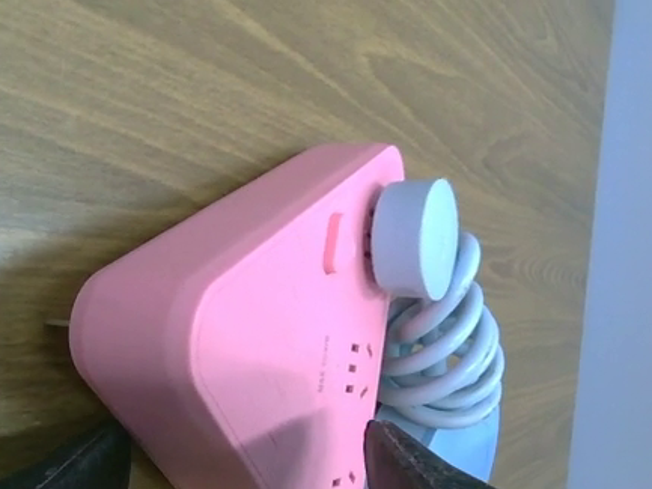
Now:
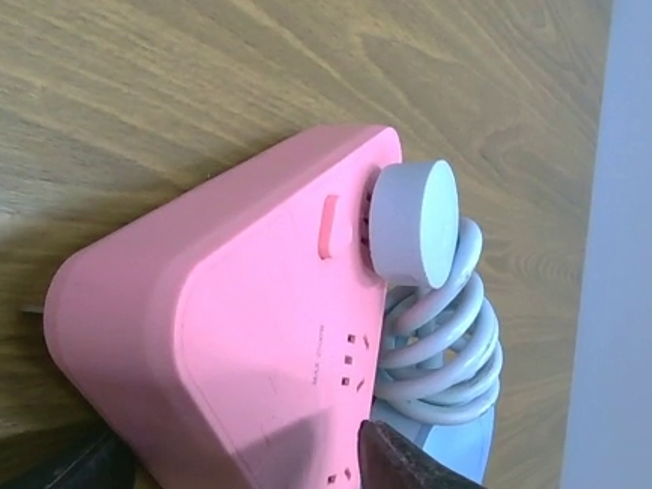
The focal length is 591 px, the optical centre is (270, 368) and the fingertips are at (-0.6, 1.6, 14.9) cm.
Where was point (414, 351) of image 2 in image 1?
[417, 359]
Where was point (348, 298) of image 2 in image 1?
[352, 310]
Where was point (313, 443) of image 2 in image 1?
[320, 448]
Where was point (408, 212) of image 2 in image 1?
[409, 229]
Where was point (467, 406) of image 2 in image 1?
[470, 411]
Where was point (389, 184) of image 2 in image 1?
[391, 201]
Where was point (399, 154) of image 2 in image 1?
[401, 171]
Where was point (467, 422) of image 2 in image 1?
[470, 425]
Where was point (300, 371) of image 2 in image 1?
[306, 380]
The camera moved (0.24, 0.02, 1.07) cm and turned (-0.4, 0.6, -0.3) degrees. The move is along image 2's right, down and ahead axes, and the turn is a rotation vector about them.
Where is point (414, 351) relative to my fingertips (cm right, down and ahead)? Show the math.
Same point in image 1: (417, 359)
Lens distortion: small
With the camera's turn undone = (417, 359) rotated by (0.4, -0.6, 0.3) degrees = (411, 356)
Parallax in y = 356 − 351 = 5 px, too small to triangulate
Estimated depth ≈ 19.1 cm
Right of the camera = (x − centre x) × depth / focal length = (414 − 270) × 19.1 / 591 = 4.7 cm
Down from the camera = (y − centre y) × depth / focal length = (351 − 368) × 19.1 / 591 = -0.5 cm
Offset = (right, down, depth) − fingertips = (4.7, -0.5, 19.1) − (-0.6, 1.6, 14.9) = (5.3, -2.1, 4.2) cm
Between the fingers? no
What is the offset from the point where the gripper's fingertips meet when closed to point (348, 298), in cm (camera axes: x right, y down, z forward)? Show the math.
Same point in image 1: (352, 310)
Lens distortion: small
With the camera's turn undone = (352, 310) rotated by (0.4, -0.6, 0.3) degrees = (346, 306)
Parallax in y = 306 − 298 = 8 px, too small to triangulate
Estimated depth ≈ 15.9 cm
Right of the camera = (x − centre x) × depth / focal length = (348 − 270) × 15.9 / 591 = 2.1 cm
Down from the camera = (y − centre y) × depth / focal length = (298 − 368) × 15.9 / 591 = -1.9 cm
Offset = (right, down, depth) − fingertips = (2.1, -1.9, 15.9) − (-0.6, 1.6, 14.9) = (2.7, -3.5, 1.0) cm
Between the fingers? no
